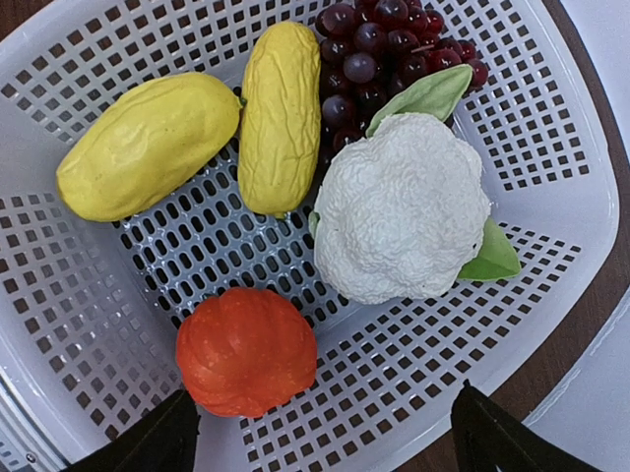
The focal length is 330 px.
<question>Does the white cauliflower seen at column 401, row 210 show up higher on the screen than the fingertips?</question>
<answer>yes</answer>
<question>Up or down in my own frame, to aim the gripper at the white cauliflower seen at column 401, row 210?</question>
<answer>up</answer>
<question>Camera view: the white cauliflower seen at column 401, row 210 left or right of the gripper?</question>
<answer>right</answer>
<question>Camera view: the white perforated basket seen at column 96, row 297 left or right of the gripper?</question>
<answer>left</answer>
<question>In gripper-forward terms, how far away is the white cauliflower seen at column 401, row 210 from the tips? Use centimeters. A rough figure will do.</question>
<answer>8</answer>
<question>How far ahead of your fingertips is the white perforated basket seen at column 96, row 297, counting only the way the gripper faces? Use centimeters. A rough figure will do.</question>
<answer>7</answer>
